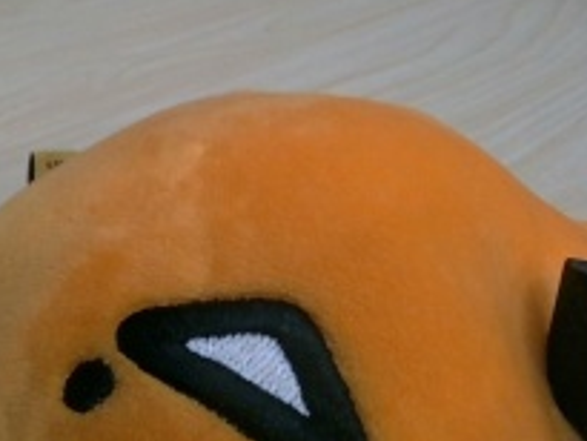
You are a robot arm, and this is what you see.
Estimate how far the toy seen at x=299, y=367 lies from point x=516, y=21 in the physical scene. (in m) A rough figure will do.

0.37

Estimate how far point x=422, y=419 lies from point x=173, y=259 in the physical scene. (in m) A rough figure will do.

0.04

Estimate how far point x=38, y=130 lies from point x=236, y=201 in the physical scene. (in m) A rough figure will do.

0.17

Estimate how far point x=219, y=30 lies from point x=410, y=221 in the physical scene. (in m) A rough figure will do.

0.24

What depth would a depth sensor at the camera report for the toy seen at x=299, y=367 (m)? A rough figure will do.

0.08

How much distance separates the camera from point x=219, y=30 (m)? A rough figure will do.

0.31

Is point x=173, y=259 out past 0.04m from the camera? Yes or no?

Yes.

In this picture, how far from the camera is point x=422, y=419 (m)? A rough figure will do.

0.08

